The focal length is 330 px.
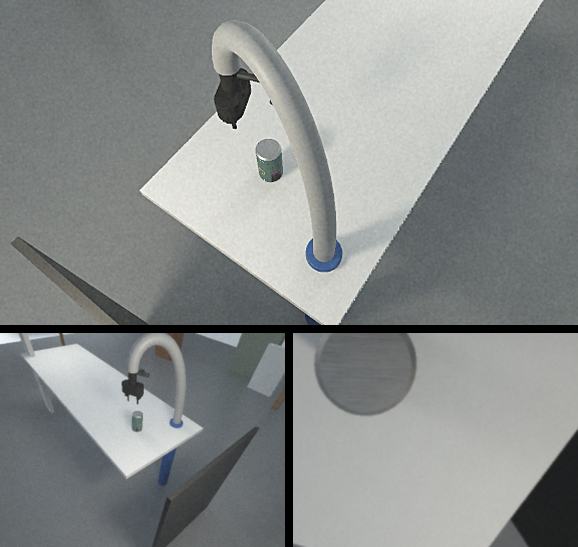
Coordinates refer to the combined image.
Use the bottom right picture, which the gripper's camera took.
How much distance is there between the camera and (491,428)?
379 mm

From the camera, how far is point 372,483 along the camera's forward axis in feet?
1.235

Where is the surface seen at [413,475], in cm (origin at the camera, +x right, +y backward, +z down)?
(-2.6, -38.3, 4.2)

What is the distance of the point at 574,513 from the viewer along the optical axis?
0.705 m

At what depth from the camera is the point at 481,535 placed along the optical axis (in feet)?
1.429

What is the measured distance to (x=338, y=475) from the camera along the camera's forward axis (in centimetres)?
36.4

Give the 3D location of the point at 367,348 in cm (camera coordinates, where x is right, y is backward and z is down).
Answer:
(-4.2, -20.3, -5.7)

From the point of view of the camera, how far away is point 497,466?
399 mm

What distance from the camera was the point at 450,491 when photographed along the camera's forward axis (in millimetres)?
401

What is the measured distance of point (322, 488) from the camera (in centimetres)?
36.7
